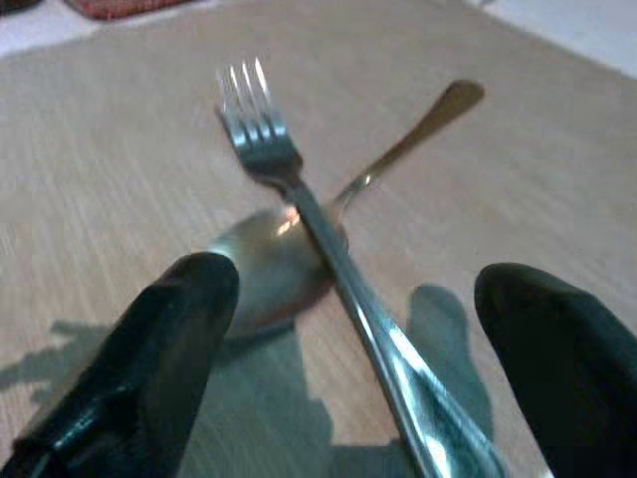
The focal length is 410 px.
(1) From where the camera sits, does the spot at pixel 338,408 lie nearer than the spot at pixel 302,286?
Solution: Yes
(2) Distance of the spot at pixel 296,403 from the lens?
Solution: 4.5 inches
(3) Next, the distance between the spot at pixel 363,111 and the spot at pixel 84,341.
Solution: 6.1 inches
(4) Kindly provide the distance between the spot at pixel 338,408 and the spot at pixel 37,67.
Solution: 10.1 inches
